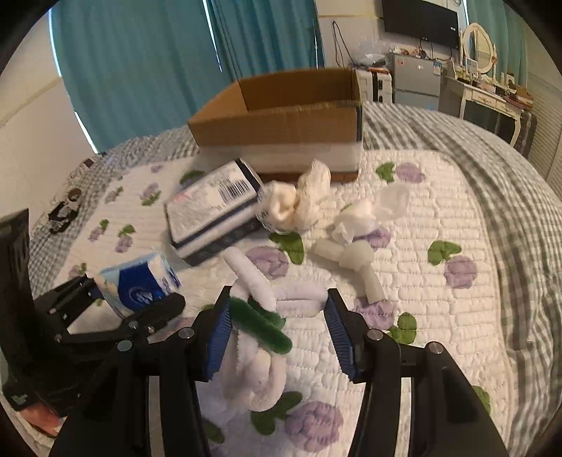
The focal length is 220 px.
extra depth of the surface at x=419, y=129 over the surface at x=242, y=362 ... 22.9 cm
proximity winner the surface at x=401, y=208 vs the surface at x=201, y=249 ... The surface at x=401, y=208
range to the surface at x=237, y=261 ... 10.8 cm
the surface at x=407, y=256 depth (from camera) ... 19.4 cm
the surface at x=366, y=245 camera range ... 19.2 cm
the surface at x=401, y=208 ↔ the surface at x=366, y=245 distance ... 5.0 cm
